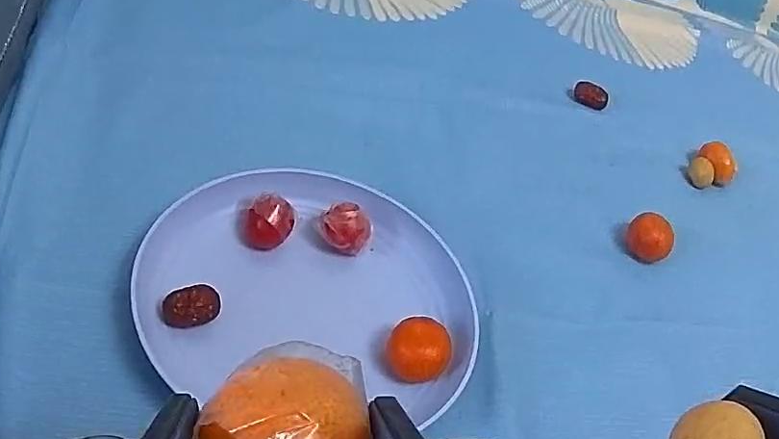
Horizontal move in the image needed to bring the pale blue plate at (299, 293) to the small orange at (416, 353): right.
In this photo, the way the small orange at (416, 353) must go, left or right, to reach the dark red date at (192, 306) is left.
